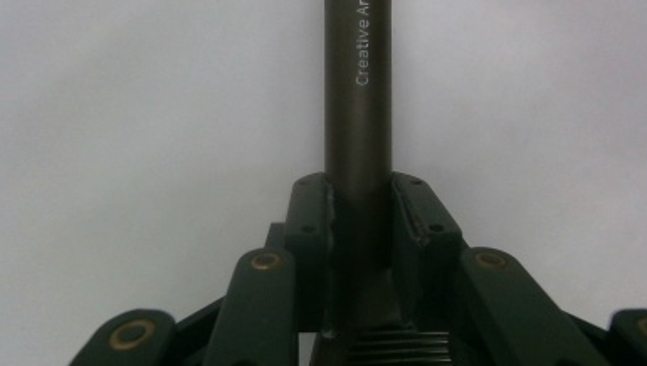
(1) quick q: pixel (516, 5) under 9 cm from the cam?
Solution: nope
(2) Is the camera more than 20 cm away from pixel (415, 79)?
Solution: nope
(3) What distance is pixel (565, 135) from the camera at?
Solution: 12.6 cm
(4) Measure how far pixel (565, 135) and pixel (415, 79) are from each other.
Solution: 5.6 cm
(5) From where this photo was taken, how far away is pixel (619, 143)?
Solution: 12.7 cm
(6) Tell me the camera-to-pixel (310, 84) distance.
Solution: 12.1 cm
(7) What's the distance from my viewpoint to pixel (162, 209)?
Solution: 11.6 cm
